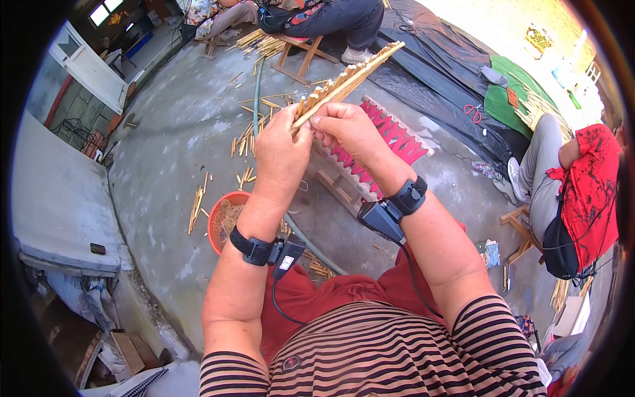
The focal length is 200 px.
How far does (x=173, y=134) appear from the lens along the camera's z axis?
3.353 feet

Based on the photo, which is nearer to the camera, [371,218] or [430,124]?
[371,218]

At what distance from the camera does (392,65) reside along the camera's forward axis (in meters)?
0.990

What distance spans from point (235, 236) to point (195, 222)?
78.0 centimetres

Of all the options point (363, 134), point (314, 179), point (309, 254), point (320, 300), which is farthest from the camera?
point (314, 179)

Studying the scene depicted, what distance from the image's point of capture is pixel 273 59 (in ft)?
3.549

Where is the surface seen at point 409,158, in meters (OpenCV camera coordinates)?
(0.249, -0.116, 0.539)

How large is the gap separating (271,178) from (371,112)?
0.461m

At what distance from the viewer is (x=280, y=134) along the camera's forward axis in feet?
0.745

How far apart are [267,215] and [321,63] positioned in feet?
3.784

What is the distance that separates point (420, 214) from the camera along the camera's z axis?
24.3cm

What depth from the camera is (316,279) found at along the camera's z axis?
74.2 centimetres

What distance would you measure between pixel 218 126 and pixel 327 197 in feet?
2.442

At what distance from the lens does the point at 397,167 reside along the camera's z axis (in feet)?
0.794

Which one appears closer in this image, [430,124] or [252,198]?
[252,198]

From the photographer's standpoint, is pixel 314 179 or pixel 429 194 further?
pixel 314 179

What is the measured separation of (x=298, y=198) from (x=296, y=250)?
0.552 metres

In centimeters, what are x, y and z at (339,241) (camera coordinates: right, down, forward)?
(6.4, 16.6, 77.2)

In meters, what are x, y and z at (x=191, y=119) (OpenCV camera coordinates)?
(-0.839, -0.503, 1.033)

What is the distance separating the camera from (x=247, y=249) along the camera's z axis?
24.4 cm

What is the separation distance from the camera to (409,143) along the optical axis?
1.768 feet

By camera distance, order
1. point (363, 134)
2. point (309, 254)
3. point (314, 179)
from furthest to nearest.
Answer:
point (314, 179), point (309, 254), point (363, 134)

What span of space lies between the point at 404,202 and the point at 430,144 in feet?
2.533
